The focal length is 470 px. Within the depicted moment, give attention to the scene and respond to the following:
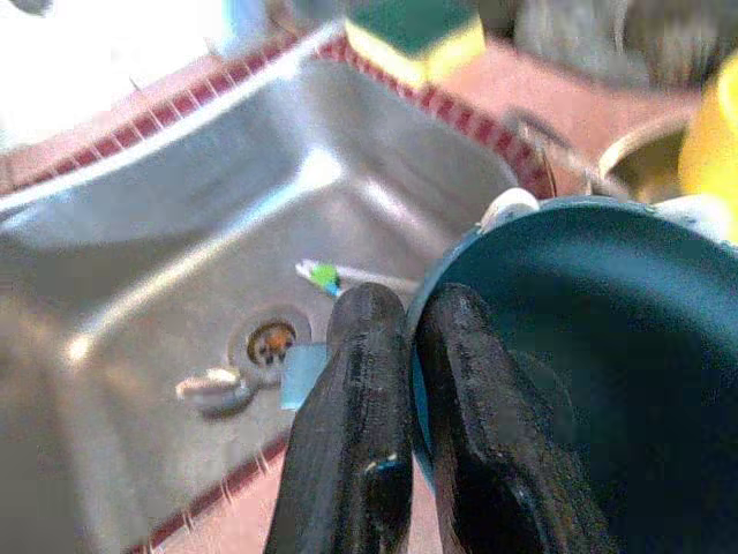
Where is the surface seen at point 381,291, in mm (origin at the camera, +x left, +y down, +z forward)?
(-1, 3, 82)

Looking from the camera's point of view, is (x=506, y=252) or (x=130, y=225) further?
(x=130, y=225)

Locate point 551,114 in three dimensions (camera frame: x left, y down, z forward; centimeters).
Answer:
(-11.6, -10.4, 30.1)

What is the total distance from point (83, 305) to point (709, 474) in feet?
1.668

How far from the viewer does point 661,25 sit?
0.533 m

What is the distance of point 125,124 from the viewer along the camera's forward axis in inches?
16.66

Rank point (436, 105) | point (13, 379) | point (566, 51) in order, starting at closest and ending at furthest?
point (436, 105)
point (13, 379)
point (566, 51)

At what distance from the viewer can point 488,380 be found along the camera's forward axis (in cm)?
5.8

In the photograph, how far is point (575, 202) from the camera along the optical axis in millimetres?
85

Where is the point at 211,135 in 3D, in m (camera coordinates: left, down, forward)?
(0.154, -0.132, 0.441)

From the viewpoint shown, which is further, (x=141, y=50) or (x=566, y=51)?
(x=566, y=51)

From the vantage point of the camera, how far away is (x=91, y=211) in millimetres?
422

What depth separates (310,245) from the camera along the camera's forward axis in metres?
0.502

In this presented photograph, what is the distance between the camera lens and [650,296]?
101mm

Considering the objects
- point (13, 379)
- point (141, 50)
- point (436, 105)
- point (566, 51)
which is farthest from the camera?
point (566, 51)

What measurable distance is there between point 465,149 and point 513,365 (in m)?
0.292

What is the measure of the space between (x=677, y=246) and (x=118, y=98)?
1.650 feet

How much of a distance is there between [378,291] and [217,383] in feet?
1.249

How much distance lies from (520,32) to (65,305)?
524 millimetres

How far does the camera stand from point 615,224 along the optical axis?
0.090 m

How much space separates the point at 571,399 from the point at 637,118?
0.231 meters

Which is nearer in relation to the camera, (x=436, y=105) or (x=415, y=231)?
(x=436, y=105)

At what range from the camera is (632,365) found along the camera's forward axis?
0.111 meters
